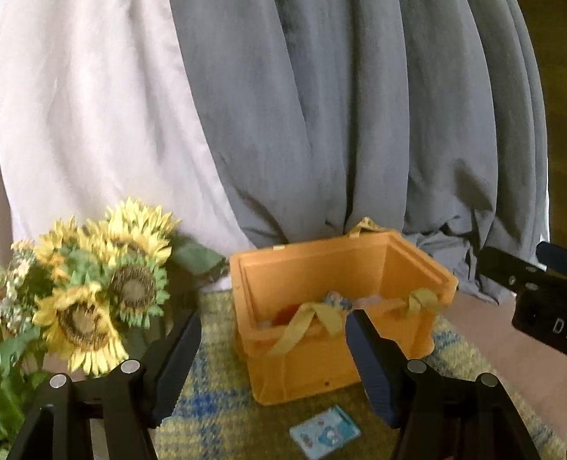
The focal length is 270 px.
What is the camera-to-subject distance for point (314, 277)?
1.464 ft

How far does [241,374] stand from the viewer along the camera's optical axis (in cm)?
35.4

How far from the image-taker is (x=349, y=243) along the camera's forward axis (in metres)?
0.446

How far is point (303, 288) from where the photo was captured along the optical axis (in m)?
0.449

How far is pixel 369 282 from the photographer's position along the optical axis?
480 mm

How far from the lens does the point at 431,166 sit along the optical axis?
453mm

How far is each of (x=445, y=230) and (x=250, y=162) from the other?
0.464 metres

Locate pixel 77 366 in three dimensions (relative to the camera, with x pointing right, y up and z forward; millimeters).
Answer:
(-192, -125, 170)

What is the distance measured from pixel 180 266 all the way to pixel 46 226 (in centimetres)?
22.7

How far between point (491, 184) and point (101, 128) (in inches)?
26.70

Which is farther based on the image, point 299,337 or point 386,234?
point 386,234

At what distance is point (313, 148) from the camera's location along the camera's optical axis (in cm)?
39.5

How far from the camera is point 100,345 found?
0.602ft

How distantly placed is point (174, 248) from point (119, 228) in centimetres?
10.8

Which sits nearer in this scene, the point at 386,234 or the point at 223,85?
the point at 223,85

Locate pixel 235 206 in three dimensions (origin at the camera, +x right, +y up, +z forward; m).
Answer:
(-0.089, 0.044, 0.495)

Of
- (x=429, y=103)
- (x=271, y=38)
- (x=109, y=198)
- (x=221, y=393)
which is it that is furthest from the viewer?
(x=429, y=103)

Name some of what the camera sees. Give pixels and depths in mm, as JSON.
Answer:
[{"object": "orange bin", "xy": [311, 362], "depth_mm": 298}, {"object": "mat", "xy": [214, 419], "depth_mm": 279}]
